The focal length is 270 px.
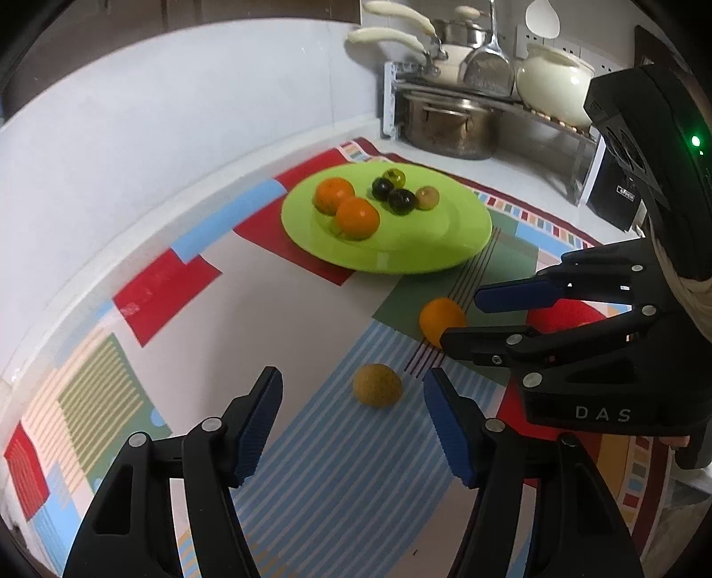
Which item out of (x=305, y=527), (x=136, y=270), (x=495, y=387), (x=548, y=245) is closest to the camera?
(x=305, y=527)

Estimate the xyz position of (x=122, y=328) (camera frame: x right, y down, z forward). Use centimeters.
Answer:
(-22.3, 2.6, 19.4)

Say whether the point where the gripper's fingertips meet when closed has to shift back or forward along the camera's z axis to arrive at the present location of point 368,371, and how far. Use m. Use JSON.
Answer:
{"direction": "forward", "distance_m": 0.020}

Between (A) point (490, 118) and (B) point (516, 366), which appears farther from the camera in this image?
(A) point (490, 118)

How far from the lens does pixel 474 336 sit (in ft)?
0.397

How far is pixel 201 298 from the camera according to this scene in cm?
21.8

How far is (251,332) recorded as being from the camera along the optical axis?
0.194 meters

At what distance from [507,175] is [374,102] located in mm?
287

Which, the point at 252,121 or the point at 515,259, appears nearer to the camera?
the point at 515,259

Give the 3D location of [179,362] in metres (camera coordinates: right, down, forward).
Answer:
(-0.134, 0.047, 0.177)

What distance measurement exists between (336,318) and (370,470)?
11.0cm

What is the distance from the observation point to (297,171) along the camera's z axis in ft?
1.105

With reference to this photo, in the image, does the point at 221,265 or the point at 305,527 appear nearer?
the point at 305,527

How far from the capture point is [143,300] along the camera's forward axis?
210mm

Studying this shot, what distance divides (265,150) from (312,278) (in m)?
0.211

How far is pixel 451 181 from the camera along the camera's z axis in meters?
0.307

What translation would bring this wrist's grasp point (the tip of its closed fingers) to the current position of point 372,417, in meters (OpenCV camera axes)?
(0.012, 0.035, 0.023)

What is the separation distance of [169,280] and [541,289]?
30.3cm

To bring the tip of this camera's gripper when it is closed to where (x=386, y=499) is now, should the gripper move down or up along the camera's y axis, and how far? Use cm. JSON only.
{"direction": "down", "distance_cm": 7.3}

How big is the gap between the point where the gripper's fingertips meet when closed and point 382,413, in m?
0.044

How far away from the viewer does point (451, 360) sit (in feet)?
0.576

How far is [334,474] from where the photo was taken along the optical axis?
0.430ft

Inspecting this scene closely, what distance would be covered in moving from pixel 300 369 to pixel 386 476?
0.088 metres

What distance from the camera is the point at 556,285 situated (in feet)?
0.383

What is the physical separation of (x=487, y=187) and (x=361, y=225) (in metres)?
0.248

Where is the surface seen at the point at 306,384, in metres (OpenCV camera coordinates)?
(-0.030, 0.053, 0.168)

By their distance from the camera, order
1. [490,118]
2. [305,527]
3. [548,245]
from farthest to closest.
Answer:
[490,118] > [548,245] > [305,527]
